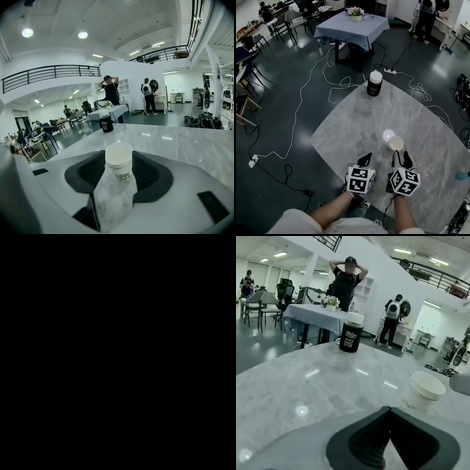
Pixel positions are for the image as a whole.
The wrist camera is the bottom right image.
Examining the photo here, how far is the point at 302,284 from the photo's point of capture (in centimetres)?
359.6

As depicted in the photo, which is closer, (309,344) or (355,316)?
(355,316)

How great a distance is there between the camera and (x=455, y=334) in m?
3.652

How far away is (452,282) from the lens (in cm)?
298.7

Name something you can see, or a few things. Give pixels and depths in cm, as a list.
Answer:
- cup (425, 389): 15.3 cm

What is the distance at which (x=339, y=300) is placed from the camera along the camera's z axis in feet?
5.653

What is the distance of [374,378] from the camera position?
0.334 m

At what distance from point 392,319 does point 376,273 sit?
5.810 feet

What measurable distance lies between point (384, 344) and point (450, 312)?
384.5 cm

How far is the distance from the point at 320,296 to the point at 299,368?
142.84 inches

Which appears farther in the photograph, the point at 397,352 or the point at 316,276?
the point at 316,276

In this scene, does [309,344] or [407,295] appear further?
[407,295]

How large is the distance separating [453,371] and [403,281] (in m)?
3.197

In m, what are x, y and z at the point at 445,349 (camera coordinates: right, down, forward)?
(4.222, -0.181, 3.897)

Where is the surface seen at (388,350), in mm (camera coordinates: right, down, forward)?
(941, -61, 2841)

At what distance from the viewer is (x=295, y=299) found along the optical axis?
3.373 m

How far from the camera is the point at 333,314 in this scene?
1.220 meters

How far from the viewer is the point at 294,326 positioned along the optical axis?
1.350m
